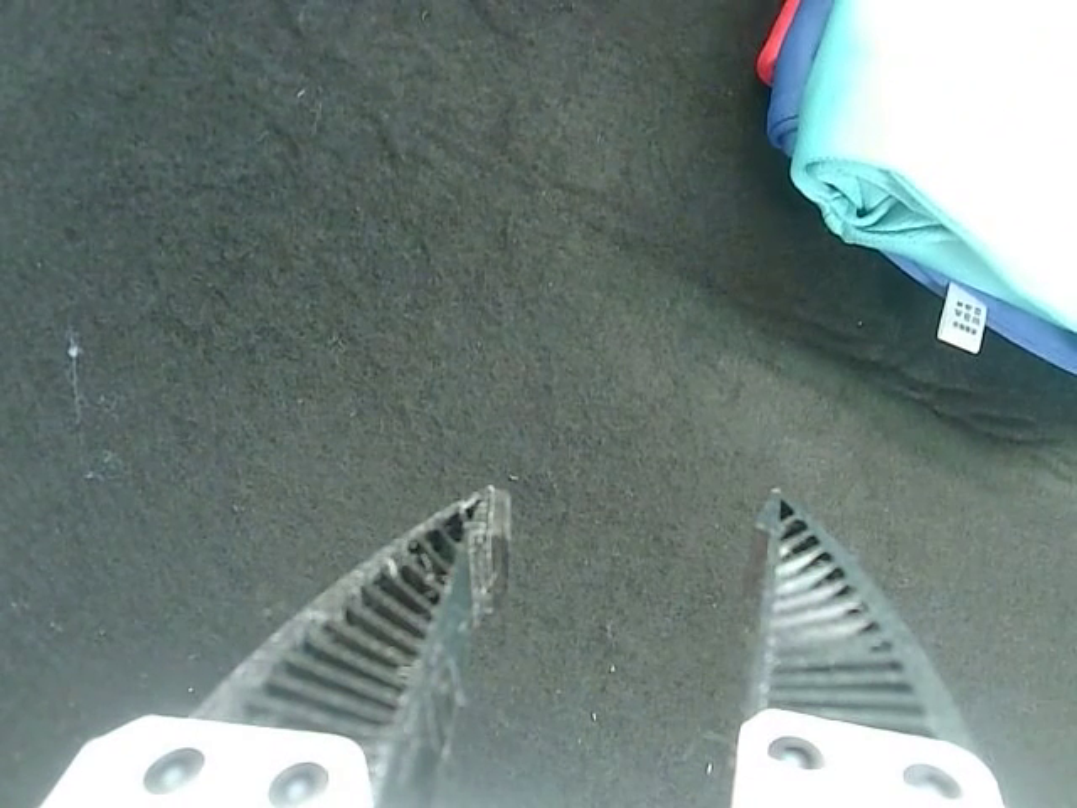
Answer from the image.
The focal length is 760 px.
How wide is the label at pixel 960,318 from the gripper's point of view? Answer in inches.
0.5in
